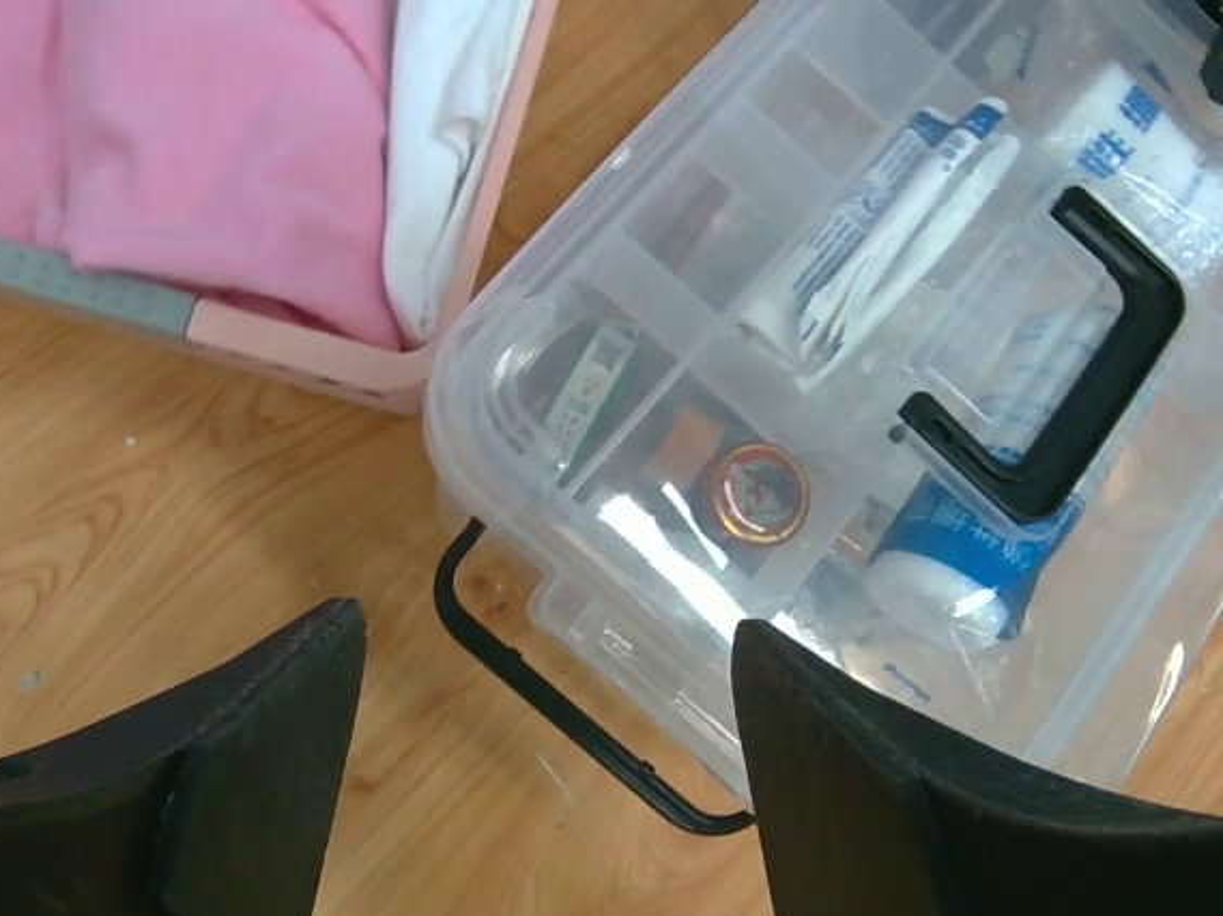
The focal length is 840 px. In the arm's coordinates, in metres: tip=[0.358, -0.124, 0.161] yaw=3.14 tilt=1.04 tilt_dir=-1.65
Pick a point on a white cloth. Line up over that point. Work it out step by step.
White cloth: at (456, 48)
Going straight down, the gripper lands at: (527, 633)
Gap right in the picture ≈ -0.021 m
Gap up in the picture ≈ 0.161 m
Picture right, in the arm's axes = (cos(yaw), sin(yaw)) = (cos(3.14), sin(3.14)) = (-1.000, 0.002)
Picture up, in the arm's axes = (-sin(yaw), cos(yaw)) = (-0.002, -1.000)
Move = gap right × picture right + gap up × picture up = -0.021 × (-1.000, 0.002) + 0.161 × (-0.002, -1.000) = (0.021, -0.161) m
New position = tip + move = (0.358, -0.124) + (0.021, -0.161) = (0.379, -0.285) m
Distance to move = √(0.021² + (-0.161)²) = 0.162 m
Lined up already (within 0.02 m)? 0.162 ≥ 0.02, so no
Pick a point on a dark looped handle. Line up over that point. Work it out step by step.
Dark looped handle: at (1030, 489)
Going straight down, the gripper lands at: (527, 633)
Gap right in the picture ≈ 0.109 m
Gap up in the picture ≈ 0.034 m
Picture right, in the arm's axes = (cos(yaw), sin(yaw)) = (cos(3.14), sin(3.14)) = (-1.000, 0.002)
Picture up, in the arm's axes = (-sin(yaw), cos(yaw)) = (-0.002, -1.000)
Move = gap right × picture right + gap up × picture up = 0.109 × (-1.000, 0.002) + 0.034 × (-0.002, -1.000) = (-0.109, -0.034) m
New position = tip + move = (0.358, -0.124) + (-0.109, -0.034) = (0.249, -0.158) m
Distance to move = √((-0.109)² + (-0.034)²) = 0.114 m
Lined up already (within 0.02 m)? 0.114 ≥ 0.02, so no
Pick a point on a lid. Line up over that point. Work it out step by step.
Lid: at (852, 366)
Going straight down, the gripper lands at: (527, 633)
Gap right in the picture ≈ 0.069 m
Gap up in the picture ≈ 0.060 m
Picture right, in the arm's axes = (cos(yaw), sin(yaw)) = (cos(3.14), sin(3.14)) = (-1.000, 0.002)
Picture up, in the arm's axes = (-sin(yaw), cos(yaw)) = (-0.002, -1.000)
Move = gap right × picture right + gap up × picture up = 0.069 × (-1.000, 0.002) + 0.060 × (-0.002, -1.000) = (-0.069, -0.060) m
New position = tip + move = (0.358, -0.124) + (-0.069, -0.060) = (0.289, -0.184) m
Distance to move = √((-0.069)² + (-0.060)²) = 0.091 m
Lined up already (within 0.02 m)? 0.091 ≥ 0.02, so no
